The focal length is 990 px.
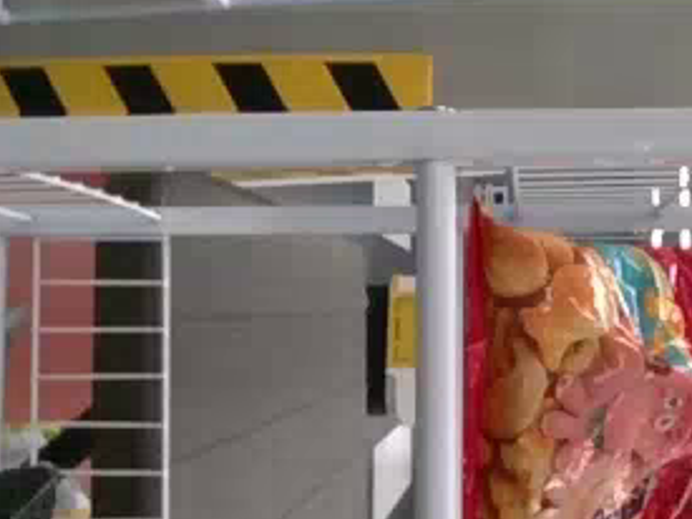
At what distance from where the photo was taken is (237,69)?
167.0 cm

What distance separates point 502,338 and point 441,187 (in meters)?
0.125

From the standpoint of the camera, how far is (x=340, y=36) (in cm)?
165.0

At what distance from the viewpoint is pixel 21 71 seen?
1.718 metres

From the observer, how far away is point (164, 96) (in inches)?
66.46

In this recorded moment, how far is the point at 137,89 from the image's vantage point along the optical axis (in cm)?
169.2

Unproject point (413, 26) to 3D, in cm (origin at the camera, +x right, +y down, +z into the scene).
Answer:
(11.4, -38.8, 163.0)

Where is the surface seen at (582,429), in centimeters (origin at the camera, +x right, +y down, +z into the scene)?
(10.9, 7.8, 45.1)

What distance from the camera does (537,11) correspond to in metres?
1.590

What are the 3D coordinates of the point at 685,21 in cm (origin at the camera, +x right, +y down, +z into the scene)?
(55.1, -38.6, 154.3)

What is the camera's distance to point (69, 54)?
1724mm

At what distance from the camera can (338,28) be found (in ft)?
5.415

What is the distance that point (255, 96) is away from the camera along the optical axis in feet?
5.474
